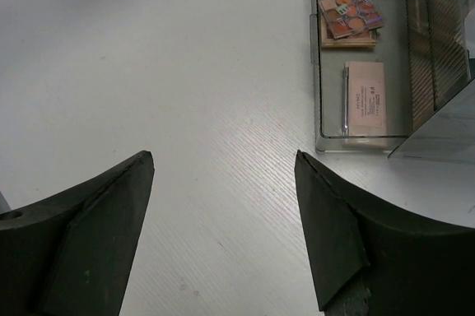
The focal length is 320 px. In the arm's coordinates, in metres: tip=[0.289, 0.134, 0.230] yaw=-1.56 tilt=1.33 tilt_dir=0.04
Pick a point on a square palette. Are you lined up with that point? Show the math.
Square palette: at (349, 11)
Where the gripper would land if lowered vertically: (251, 225)
Gap right in the picture ≈ 0.129 m
Gap up in the picture ≈ 0.255 m
Picture right, in the arm's axes = (cos(yaw), sin(yaw)) = (cos(-1.56), sin(-1.56)) = (0.011, -1.000)
Picture up, in the arm's axes = (-sin(yaw), cos(yaw)) = (1.000, 0.011)
Move = gap right × picture right + gap up × picture up = 0.129 × (0.011, -1.000) + 0.255 × (1.000, 0.011) = (0.256, -0.126) m
New position = tip + move = (0.289, 0.134) + (0.256, -0.126) = (0.545, 0.008) m
Distance to move = √(0.256² + (-0.126)²) = 0.285 m
Lined up (within 0.02 m)? 0.285 ≥ 0.02, so no
